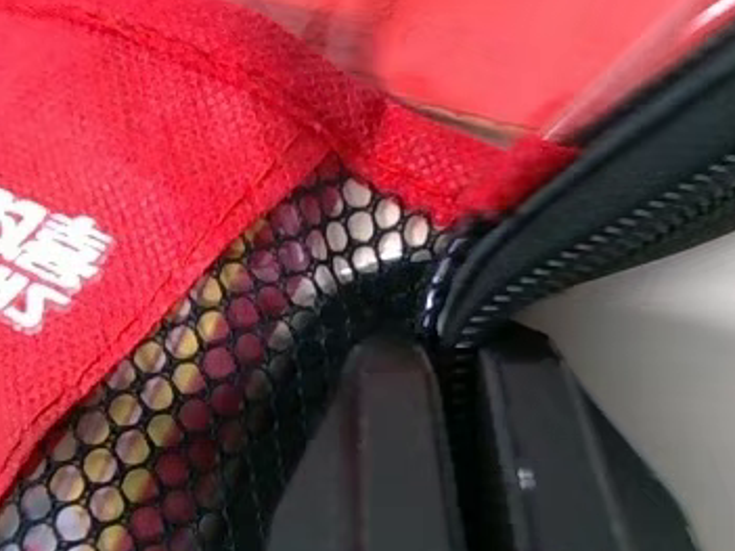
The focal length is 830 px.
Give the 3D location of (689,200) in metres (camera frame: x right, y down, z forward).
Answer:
(0.031, -0.007, 0.080)

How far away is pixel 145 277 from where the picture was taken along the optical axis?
9.9cm

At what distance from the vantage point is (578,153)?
78 mm

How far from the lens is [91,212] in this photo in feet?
0.345

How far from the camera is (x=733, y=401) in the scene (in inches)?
3.73

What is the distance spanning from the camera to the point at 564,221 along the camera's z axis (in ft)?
0.259

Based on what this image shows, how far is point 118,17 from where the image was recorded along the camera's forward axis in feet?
0.403

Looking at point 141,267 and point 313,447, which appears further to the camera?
point 141,267

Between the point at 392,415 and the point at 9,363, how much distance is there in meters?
0.056

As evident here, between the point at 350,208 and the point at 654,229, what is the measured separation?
0.111 ft

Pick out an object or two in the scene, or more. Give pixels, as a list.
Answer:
- mesh pocket [124,526]

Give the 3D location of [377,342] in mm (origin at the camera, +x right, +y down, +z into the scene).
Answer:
(1, 7, 84)

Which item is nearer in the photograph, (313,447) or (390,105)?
(313,447)

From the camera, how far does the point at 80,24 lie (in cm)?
12.9

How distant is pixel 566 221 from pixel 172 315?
4.7 centimetres

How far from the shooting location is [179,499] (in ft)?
0.307

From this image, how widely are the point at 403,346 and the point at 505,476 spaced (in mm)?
19
